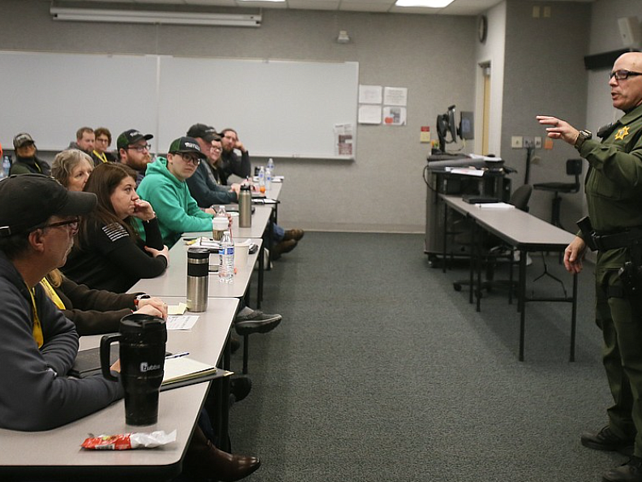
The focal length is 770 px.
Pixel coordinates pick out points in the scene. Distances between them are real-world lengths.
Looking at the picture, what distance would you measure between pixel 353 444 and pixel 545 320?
2736 mm

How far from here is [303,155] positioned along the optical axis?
10049mm

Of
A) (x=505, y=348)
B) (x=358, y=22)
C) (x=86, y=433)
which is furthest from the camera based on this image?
(x=358, y=22)

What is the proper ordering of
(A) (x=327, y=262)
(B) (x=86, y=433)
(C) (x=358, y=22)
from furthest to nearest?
(C) (x=358, y=22) > (A) (x=327, y=262) > (B) (x=86, y=433)

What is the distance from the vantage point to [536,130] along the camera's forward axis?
8.52 metres

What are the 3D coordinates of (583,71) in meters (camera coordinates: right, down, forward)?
(2.92, -1.89, 8.49)

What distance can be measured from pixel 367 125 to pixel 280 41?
1554 millimetres

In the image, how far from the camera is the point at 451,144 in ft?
32.8

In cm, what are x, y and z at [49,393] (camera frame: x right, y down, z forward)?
(-58, 33, 164)

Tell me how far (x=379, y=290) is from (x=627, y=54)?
3721mm

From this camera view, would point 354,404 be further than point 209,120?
No

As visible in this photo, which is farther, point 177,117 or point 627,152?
point 177,117

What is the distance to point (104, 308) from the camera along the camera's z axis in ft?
8.84

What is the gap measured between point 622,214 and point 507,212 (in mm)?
3052

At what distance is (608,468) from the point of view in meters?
3.17

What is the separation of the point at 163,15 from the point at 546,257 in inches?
217

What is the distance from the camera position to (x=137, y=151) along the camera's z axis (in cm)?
640

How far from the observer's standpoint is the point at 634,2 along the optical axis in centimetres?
724

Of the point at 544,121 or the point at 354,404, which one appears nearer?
the point at 544,121

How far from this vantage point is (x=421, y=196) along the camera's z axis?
399 inches

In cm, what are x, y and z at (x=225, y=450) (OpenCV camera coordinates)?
(-36, 79, 290)

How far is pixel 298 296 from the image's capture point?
6.22 m

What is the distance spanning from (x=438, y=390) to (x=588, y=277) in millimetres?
3848
